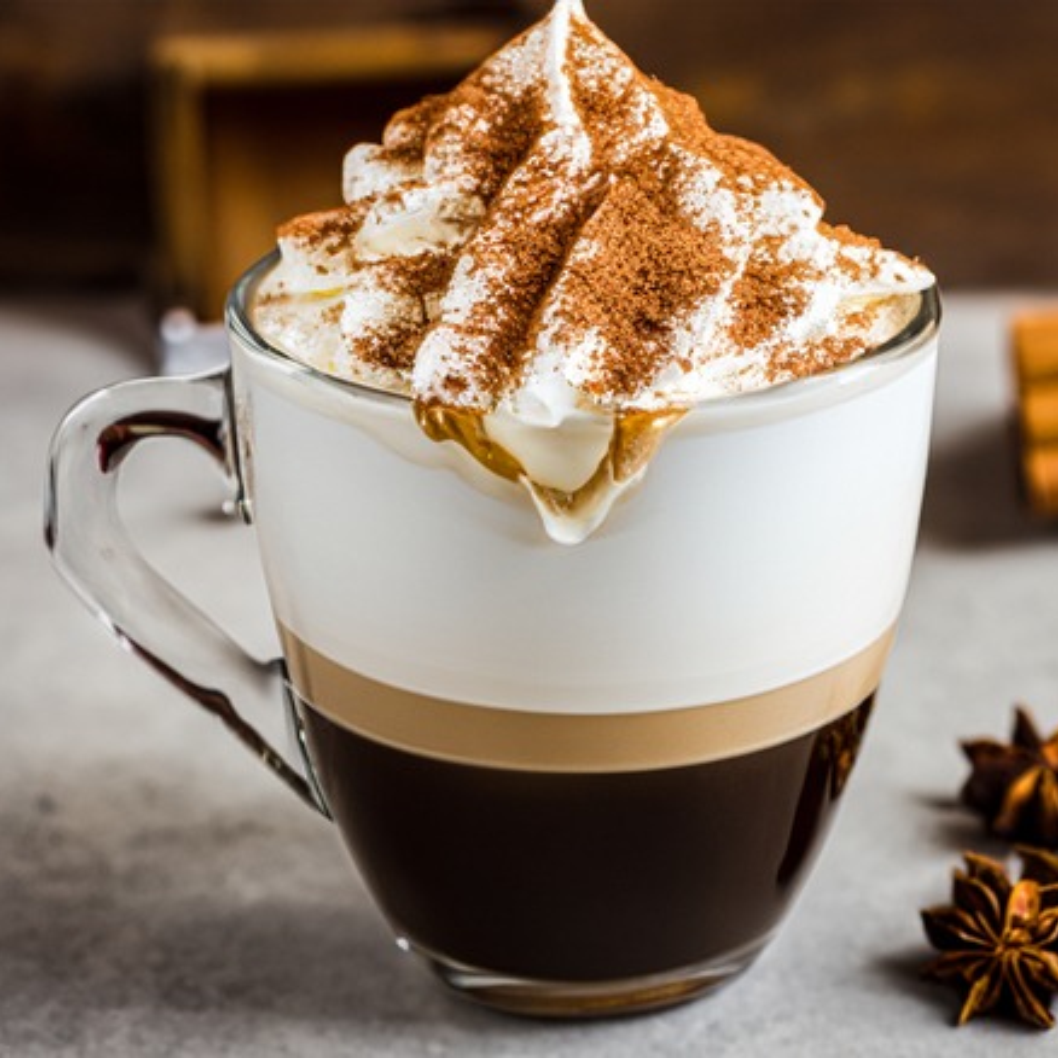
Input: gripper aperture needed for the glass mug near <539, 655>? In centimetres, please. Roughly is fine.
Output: The glass mug near <539, 655>: about 10 cm.
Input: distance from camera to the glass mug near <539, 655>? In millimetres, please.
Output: 391 mm or so.
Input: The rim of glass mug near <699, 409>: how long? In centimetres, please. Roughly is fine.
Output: 8 cm.
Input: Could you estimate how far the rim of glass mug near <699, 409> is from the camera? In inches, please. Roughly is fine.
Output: Around 15 in.
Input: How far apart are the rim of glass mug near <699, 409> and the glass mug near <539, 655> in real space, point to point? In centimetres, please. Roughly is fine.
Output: Close to 4 cm.
